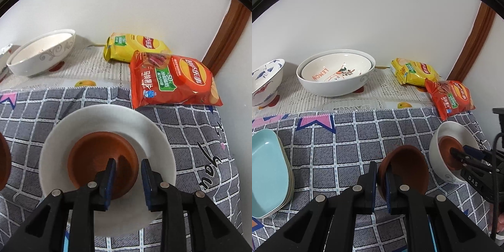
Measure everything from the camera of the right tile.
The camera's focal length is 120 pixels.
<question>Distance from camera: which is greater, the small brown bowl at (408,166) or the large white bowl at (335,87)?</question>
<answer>Farther: the large white bowl</answer>
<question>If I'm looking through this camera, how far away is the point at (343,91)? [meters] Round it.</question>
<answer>0.24 meters, roughly.</answer>
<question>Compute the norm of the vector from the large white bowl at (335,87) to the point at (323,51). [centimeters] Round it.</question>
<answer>About 19 centimeters.</answer>
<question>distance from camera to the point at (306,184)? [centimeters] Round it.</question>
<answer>Looks like 14 centimeters.</answer>
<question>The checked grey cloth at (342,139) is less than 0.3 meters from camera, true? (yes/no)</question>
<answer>Yes</answer>
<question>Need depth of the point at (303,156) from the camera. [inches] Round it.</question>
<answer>The point at (303,156) sits about 7 inches away.</answer>
